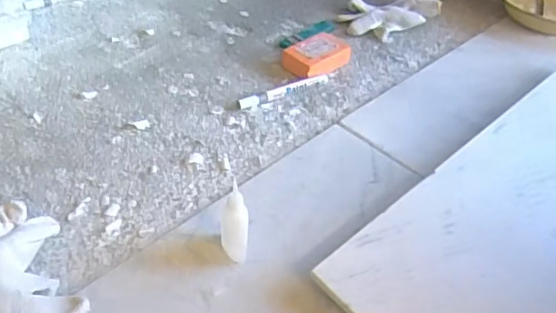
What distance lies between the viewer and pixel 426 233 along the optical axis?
58.9cm

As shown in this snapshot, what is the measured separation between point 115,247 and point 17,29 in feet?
1.328

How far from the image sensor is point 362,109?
0.766 metres

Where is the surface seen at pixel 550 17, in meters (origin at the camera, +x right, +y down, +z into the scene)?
(0.450, -0.229, 0.938)

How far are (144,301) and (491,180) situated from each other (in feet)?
1.334

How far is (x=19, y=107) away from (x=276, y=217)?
0.374 meters

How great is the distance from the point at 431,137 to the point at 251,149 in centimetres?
22.8

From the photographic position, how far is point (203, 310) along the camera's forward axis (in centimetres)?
52.6

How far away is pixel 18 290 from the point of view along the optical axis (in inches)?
19.25

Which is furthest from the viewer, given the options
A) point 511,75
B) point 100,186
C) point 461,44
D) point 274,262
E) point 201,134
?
point 461,44

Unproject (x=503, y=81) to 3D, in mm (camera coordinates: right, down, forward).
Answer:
(315, -105, 793)

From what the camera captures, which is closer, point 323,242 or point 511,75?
point 323,242

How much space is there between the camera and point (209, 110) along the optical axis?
29.83 inches

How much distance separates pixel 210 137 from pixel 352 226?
21.9cm

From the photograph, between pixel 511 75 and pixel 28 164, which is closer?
pixel 28 164

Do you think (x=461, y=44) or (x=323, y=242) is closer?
(x=323, y=242)

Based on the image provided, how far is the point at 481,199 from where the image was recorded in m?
0.633

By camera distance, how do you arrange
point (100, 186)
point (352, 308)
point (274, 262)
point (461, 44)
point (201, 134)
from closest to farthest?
point (352, 308) → point (274, 262) → point (100, 186) → point (201, 134) → point (461, 44)

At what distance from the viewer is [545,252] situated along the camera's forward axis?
60.3 centimetres

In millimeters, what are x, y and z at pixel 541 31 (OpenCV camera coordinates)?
(438, -208, 946)

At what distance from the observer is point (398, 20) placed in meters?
0.926

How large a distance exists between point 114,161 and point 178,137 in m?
0.084

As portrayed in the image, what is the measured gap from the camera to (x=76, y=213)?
0.615m
